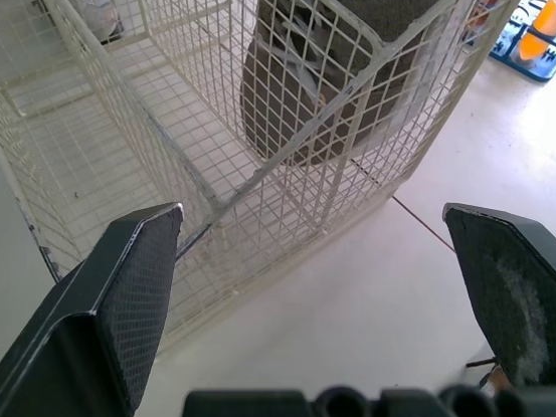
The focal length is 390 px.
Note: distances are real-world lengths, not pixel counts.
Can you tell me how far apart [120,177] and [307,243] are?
158mm

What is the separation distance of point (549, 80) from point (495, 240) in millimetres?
440

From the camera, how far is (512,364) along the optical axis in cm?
7.5

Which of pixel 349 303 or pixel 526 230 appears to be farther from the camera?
pixel 349 303

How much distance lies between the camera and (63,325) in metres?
0.058

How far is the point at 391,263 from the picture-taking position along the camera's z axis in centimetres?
30.0

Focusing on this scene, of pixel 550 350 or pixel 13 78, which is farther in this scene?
pixel 13 78

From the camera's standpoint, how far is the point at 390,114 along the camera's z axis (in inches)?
7.67

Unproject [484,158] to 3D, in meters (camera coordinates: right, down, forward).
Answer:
(0.189, -0.046, 0.357)

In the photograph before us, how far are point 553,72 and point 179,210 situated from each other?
46.7 cm

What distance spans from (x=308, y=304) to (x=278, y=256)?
0.133 feet

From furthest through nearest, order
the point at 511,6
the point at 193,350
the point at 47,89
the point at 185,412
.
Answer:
the point at 47,89, the point at 193,350, the point at 511,6, the point at 185,412

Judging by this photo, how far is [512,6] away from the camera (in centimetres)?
16.5

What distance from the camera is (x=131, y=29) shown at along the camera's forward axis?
37.7 centimetres

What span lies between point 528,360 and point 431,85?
15.4 cm

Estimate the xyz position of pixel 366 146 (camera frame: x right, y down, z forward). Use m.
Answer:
(0.046, -0.033, 0.207)

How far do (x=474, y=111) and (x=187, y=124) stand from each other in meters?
0.279

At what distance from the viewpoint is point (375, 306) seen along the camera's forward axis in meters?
0.282

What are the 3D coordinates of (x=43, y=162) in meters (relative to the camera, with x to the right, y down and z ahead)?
(-0.191, -0.038, 0.321)

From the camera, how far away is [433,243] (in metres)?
0.311

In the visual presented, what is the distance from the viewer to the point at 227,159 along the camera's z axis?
0.330 m

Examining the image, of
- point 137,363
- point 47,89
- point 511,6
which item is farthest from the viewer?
point 47,89
